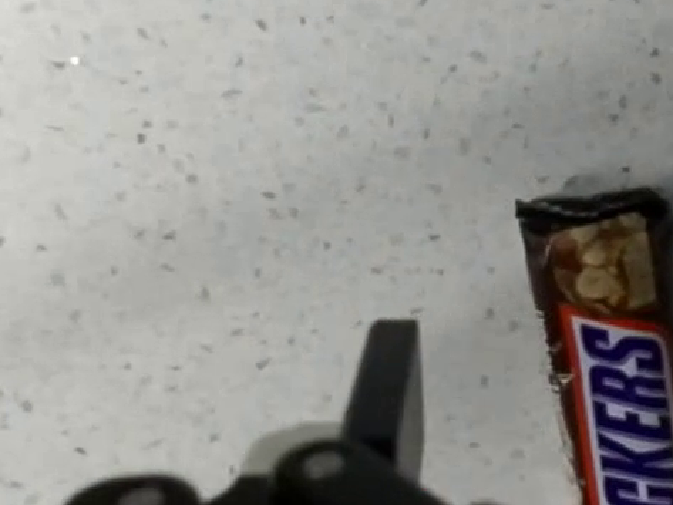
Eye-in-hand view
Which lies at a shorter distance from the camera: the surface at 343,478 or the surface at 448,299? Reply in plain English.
I'd say the surface at 343,478.
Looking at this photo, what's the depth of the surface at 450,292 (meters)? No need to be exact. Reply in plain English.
Depth: 0.25 m.
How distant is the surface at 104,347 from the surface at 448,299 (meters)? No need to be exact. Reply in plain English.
Somewhere around 0.08 m.
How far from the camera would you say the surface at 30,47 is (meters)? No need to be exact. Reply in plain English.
Roughly 0.25 m.
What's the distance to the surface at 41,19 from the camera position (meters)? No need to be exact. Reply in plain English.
Looks like 0.24 m.
